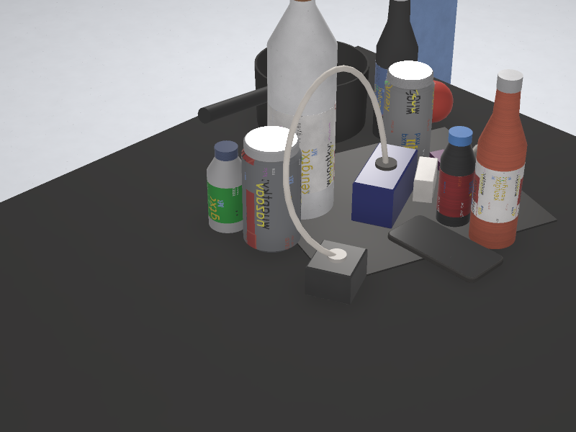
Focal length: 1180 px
The depth at the spot at pixel (x=510, y=198) is 1.47 m.
The depth at the bottle seen at (x=456, y=178) is 1.51 m.
The depth at the jar seen at (x=409, y=106) is 1.59 m.
The depth at the block seen at (x=425, y=179) is 1.58 m.
The depth at the spot at pixel (x=356, y=271) is 1.40 m.
